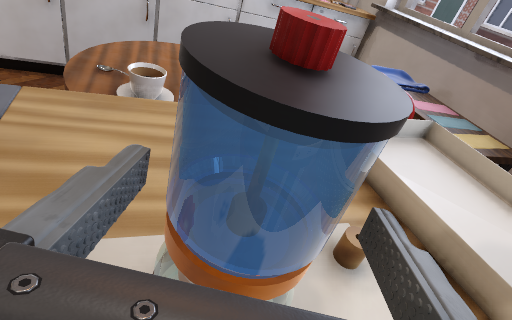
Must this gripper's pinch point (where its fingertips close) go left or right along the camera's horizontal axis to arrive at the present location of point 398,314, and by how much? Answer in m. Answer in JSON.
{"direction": "right", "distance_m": 0.050}

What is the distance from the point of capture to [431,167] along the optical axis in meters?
0.611

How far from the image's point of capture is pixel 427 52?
2.119 meters

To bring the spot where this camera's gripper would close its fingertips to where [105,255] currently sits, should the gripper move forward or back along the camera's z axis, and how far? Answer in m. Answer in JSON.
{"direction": "forward", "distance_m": 0.125}

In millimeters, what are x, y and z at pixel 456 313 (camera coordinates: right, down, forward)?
(62, 47, 94)

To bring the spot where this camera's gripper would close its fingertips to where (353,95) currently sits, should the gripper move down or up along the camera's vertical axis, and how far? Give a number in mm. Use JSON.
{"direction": "up", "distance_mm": 41}

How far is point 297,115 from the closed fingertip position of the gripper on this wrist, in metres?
0.068

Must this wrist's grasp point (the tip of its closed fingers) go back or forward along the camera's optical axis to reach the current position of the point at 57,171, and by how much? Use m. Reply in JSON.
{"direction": "forward", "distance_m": 0.205}

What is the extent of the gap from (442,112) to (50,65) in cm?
257.3

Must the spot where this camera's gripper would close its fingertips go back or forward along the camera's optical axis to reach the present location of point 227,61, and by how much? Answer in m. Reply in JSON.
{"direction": "back", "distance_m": 0.044}

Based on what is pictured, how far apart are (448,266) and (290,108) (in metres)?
0.404

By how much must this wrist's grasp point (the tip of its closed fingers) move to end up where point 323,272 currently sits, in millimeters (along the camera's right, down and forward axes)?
(70, 102, 173)

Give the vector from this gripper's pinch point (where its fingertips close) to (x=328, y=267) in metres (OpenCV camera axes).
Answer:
(0.077, 0.099, 0.180)

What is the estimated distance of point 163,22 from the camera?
6.983 ft

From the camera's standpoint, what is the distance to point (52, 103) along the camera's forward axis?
460mm

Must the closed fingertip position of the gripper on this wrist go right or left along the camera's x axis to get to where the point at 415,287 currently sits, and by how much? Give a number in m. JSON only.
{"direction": "right", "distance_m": 0.053}

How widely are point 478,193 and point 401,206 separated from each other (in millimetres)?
242

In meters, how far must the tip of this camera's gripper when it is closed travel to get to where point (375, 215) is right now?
0.057

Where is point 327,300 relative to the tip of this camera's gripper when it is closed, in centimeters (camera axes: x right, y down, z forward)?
(6.8, 12.0, 14.7)

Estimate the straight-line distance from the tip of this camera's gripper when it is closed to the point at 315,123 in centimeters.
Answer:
6.7
